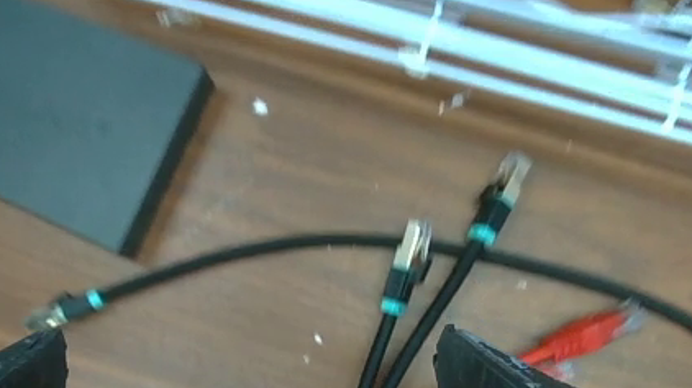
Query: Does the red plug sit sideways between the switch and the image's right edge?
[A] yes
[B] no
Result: A
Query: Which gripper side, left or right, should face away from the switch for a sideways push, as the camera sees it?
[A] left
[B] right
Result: B
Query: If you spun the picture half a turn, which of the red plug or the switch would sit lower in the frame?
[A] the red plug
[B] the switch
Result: B
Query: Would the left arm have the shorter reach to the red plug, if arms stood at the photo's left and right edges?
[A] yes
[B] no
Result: B
